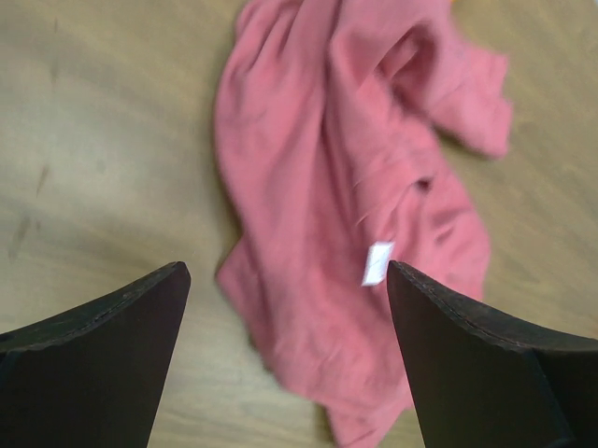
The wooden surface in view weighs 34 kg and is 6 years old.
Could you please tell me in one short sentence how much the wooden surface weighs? The wooden surface weighs 34 kg.
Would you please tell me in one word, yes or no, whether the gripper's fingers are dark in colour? Yes
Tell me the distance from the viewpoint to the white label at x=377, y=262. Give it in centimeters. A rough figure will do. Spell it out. Twenty-two centimetres.
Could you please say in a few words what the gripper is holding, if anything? Nothing, as far as can be seen.
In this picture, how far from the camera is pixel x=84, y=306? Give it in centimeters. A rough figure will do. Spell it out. Ten centimetres.
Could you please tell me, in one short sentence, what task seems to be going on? The gripper seems to be getting ready to pick up or fold a crumpled pinkish-red cloth.
